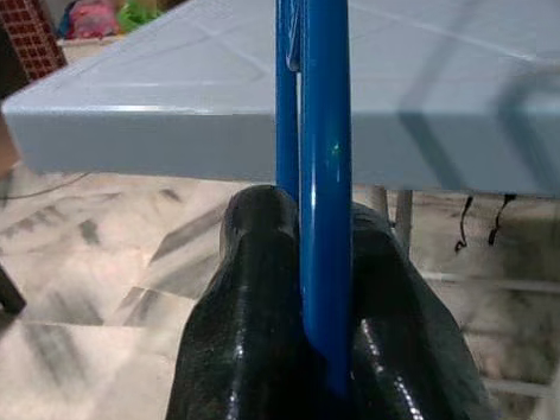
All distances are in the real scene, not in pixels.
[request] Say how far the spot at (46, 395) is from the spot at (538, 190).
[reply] Around 108.7cm, point to point.
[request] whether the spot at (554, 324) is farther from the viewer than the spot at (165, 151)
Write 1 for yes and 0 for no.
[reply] 1
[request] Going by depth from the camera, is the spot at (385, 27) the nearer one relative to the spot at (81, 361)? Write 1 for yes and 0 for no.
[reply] 1
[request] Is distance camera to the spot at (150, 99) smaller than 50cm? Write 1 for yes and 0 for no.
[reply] 1
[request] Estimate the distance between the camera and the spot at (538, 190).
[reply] Estimated at 21.4cm.
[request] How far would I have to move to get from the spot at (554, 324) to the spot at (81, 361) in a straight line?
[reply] Somewhere around 98.9cm.
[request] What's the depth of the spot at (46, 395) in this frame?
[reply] About 102.5cm.
